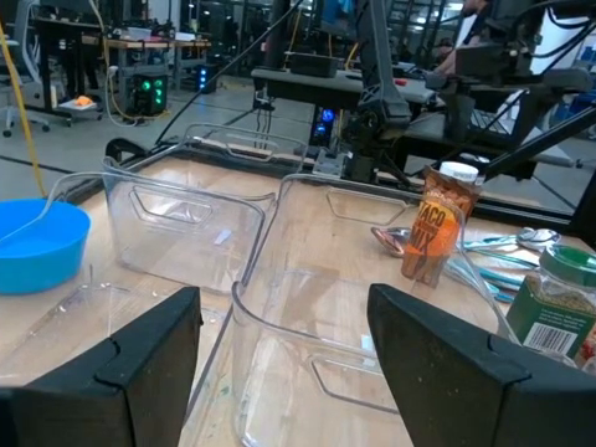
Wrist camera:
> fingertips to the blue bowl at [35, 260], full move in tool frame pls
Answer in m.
Left: 0.188 meters, down: 0.086 meters, forward: 0.211 meters
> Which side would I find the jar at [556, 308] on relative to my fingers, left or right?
Right
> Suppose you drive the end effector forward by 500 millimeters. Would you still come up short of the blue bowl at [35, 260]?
No
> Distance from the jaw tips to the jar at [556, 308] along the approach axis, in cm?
About 16.6 centimeters
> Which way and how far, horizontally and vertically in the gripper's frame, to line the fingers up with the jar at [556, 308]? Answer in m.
Right: 0.226 meters, down: 0.105 meters
